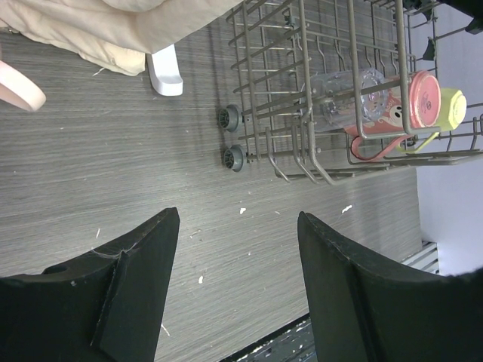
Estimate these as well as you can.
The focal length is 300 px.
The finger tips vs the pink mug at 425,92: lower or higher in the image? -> In the image, the finger tips appear lower than the pink mug at 425,92.
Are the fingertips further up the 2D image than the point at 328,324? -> Yes.
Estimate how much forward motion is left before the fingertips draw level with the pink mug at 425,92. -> 266 millimetres more.
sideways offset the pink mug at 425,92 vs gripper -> About 251 millimetres right, I think.
